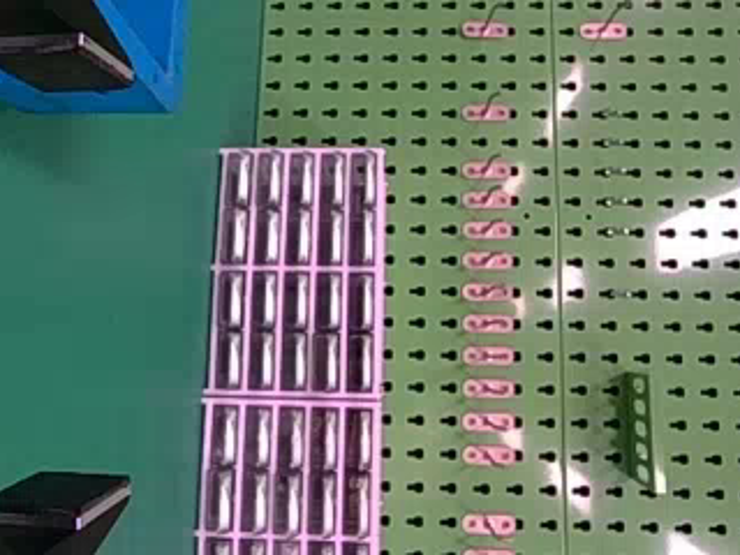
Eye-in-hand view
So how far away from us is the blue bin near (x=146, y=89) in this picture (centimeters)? about 28.6 cm
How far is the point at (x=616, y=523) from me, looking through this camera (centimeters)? about 73.4 cm
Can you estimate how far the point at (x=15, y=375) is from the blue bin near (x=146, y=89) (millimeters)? about 207 mm
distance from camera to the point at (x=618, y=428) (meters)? about 0.747 m
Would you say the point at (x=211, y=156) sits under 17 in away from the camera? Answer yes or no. no
